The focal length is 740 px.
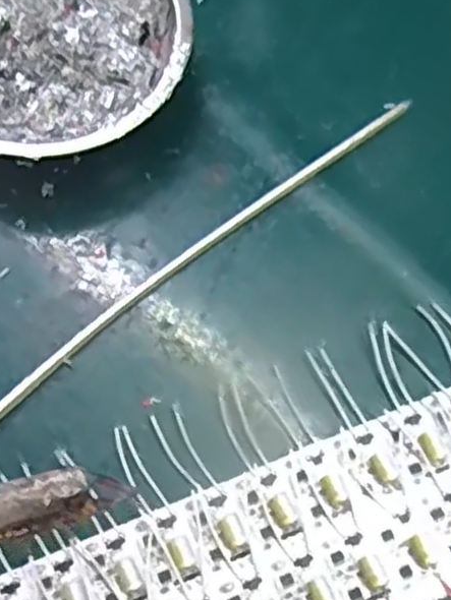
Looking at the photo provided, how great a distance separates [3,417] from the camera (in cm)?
30.9

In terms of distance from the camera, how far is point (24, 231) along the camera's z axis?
0.342 metres

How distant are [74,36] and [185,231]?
0.115m

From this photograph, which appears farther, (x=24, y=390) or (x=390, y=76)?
(x=390, y=76)

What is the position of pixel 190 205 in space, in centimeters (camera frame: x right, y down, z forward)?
(-1.6, -4.3, 34.8)

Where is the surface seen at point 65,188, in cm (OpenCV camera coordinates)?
(-7.6, -5.2, 35.1)

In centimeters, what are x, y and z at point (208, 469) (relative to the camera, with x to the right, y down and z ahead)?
(-0.7, 7.0, 30.4)

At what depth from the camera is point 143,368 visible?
0.319 metres

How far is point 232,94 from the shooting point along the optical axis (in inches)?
14.58

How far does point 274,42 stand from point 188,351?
0.165 metres

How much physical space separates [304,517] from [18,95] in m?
0.234

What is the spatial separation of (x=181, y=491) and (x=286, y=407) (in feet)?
0.187

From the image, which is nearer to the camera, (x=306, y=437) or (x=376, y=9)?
(x=306, y=437)

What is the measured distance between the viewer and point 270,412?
314 millimetres

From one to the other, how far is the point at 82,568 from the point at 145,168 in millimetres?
183

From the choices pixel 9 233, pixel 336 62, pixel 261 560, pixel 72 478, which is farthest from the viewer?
pixel 336 62

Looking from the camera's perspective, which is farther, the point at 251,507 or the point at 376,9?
the point at 376,9

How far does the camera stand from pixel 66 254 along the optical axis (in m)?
0.339

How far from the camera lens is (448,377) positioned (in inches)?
12.76

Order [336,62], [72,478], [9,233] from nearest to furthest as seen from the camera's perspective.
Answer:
[72,478] → [9,233] → [336,62]

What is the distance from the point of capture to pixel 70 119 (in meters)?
0.352

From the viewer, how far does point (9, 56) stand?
0.364 metres

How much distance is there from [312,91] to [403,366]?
5.59 inches
